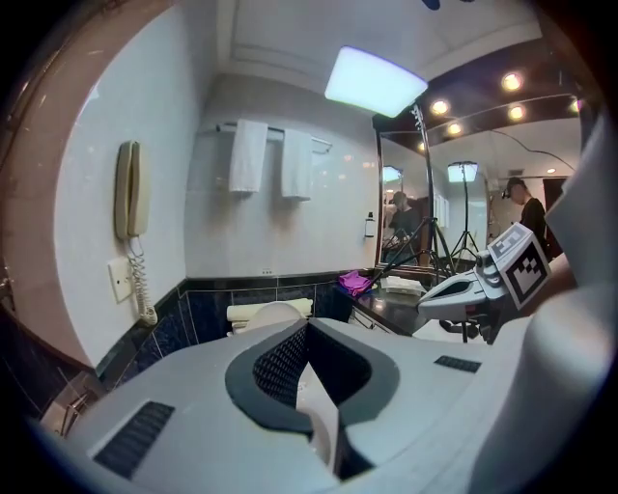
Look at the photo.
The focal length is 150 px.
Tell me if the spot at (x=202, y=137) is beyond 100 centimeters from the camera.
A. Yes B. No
B
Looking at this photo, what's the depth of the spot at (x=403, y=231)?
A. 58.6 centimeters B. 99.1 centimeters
B
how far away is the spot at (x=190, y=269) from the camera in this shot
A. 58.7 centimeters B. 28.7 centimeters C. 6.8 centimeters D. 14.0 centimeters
A
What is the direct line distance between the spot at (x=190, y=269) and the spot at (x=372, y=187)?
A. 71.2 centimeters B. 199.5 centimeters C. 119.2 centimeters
C
